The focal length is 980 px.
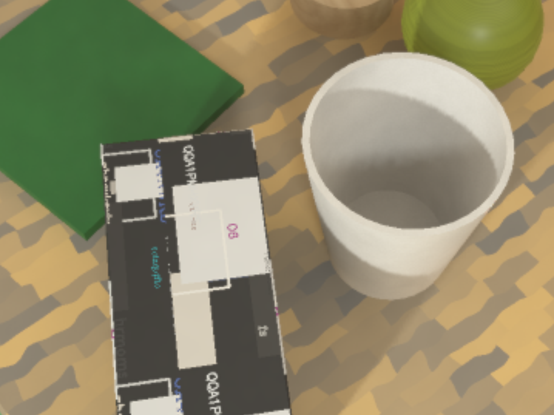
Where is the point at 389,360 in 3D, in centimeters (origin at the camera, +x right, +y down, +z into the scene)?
(5.1, 7.0, 44.7)

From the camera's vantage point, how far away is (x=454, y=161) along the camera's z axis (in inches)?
17.26

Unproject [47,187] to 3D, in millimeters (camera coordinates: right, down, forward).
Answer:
(-107, -9, 481)

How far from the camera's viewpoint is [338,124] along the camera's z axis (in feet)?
1.385

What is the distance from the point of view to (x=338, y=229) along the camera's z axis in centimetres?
39.5

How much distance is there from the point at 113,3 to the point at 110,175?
0.516 feet

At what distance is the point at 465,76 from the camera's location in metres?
0.400

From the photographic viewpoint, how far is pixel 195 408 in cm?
36.1

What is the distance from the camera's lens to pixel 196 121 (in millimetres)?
497

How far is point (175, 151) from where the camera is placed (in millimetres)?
409

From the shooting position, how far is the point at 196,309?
0.378 metres
